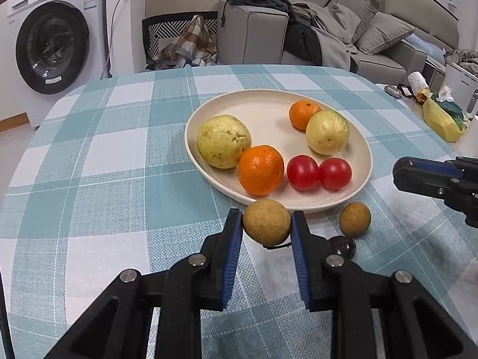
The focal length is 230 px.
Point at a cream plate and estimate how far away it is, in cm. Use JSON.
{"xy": [272, 102], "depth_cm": 30.7}
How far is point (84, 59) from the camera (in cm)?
73.9
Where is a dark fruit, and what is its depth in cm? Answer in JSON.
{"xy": [342, 247], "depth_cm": 14.5}
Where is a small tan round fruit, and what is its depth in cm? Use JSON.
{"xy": [267, 222], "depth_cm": 10.9}
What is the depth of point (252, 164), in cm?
17.4
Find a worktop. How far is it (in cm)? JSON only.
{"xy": [86, 155], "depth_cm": 20.1}
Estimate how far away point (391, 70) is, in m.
1.225
